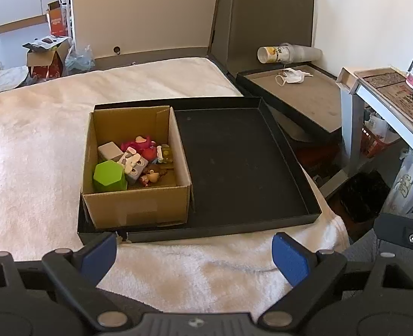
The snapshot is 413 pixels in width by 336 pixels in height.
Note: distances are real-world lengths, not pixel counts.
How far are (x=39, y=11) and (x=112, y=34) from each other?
1.369m

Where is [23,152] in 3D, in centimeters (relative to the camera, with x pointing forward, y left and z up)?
(52.0, 39.6, 3.4)

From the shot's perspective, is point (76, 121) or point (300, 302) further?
point (76, 121)

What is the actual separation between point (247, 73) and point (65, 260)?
2.858 ft

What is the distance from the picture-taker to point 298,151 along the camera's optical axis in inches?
32.27

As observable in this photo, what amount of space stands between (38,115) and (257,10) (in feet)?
2.648

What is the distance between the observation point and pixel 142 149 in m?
0.520

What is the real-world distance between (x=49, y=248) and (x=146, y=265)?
15.8 cm

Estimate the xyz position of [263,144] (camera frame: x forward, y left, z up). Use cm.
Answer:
(62.8, -13.0, 5.4)

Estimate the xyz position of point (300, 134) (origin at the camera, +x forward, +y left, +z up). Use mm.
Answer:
(715, -250, 90)

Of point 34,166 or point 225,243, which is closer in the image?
point 225,243

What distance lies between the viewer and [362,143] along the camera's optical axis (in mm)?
695

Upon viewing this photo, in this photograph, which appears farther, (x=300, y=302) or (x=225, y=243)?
(x=225, y=243)

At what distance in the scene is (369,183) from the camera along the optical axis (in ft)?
2.837

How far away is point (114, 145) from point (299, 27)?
2.988ft

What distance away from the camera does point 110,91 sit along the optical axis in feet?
2.321

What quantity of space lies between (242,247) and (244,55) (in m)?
0.755

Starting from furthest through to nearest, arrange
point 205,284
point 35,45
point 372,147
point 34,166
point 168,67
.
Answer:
point 35,45
point 168,67
point 372,147
point 34,166
point 205,284

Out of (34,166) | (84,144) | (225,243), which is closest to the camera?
(225,243)

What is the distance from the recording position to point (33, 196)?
0.446 m

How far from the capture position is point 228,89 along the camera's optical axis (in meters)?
0.758

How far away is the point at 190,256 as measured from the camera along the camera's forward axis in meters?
0.422

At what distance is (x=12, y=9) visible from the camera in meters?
1.923
